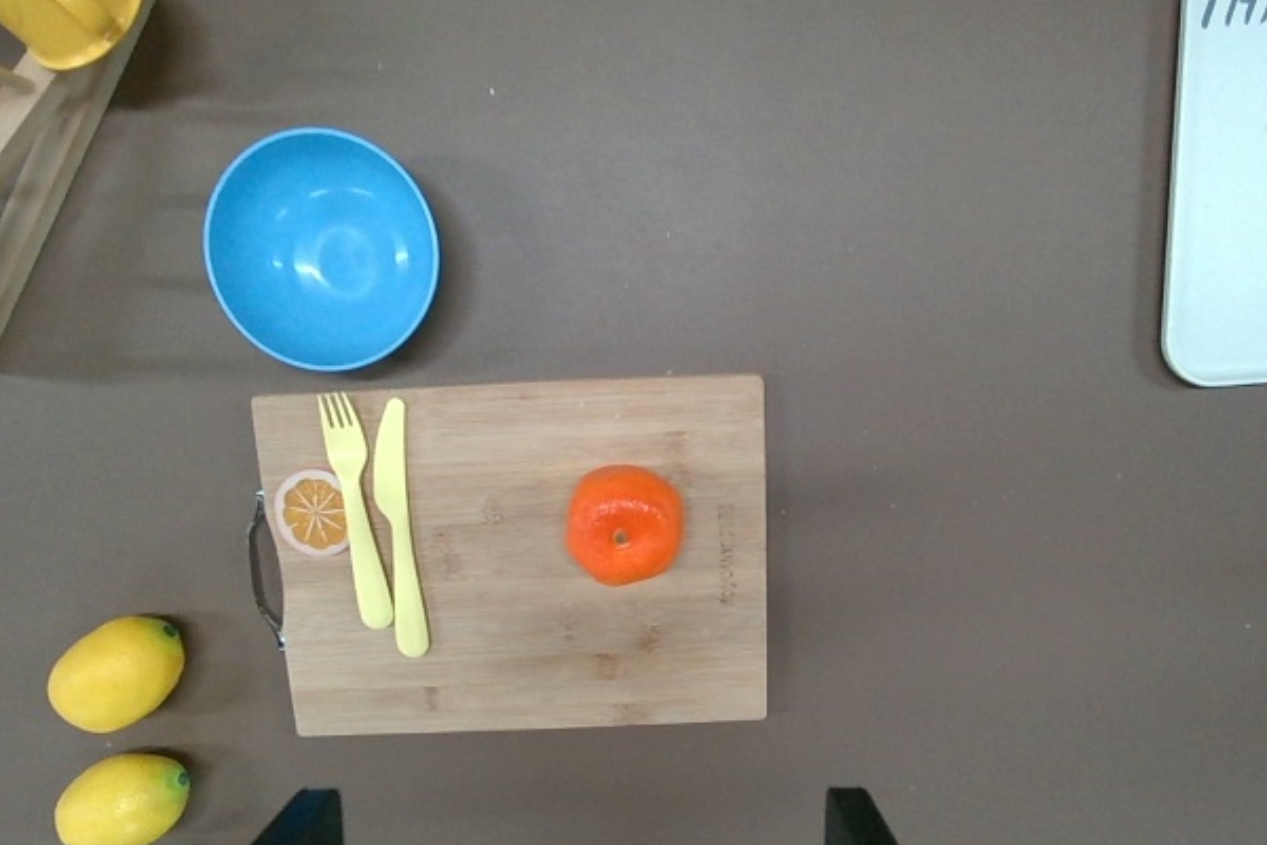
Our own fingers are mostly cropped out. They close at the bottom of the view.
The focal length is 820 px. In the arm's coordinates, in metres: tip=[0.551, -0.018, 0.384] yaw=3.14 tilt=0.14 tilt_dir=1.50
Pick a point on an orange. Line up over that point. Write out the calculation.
Orange: pixel (623, 518)
Spot straight below the gripper: (626, 466)
Offset right in the picture ≈ -0.001 m
Offset up in the picture ≈ -0.024 m
Picture right, in the arm's axes = (cos(yaw), sin(yaw)) = (cos(3.14), sin(3.14)) = (-1.000, 0.002)
Picture up, in the arm's axes = (-sin(yaw), cos(yaw)) = (-0.002, -1.000)
Move = offset right × picture right + offset up × picture up = -0.001 × (-1.000, 0.002) + (-0.024) × (-0.002, -1.000) = (0.001, 0.024) m
Goal = tip + move = (0.551, -0.018) + (0.001, 0.024) = (0.552, 0.006) m
Distance to move = √(0.001² + 0.024²) = 0.024 m
Lined up before moving (within 0.02 m)? 0.024 ≥ 0.02, so no
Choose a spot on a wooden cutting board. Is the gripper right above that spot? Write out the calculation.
Wooden cutting board: pixel (539, 647)
Spot straight below the gripper: (626, 466)
Offset right in the picture ≈ -0.063 m
Offset up in the picture ≈ -0.128 m
Picture right, in the arm's axes = (cos(yaw), sin(yaw)) = (cos(3.14), sin(3.14)) = (-1.000, 0.002)
Picture up, in the arm's axes = (-sin(yaw), cos(yaw)) = (-0.002, -1.000)
Move = offset right × picture right + offset up × picture up = -0.063 × (-1.000, 0.002) + (-0.128) × (-0.002, -1.000) = (0.063, 0.128) m
Goal = tip + move = (0.551, -0.018) + (0.063, 0.128) = (0.614, 0.110) m
Distance to move = √(0.063² + 0.128²) = 0.143 m
Lined up (within 0.02 m)? 0.143 ≥ 0.02, so no
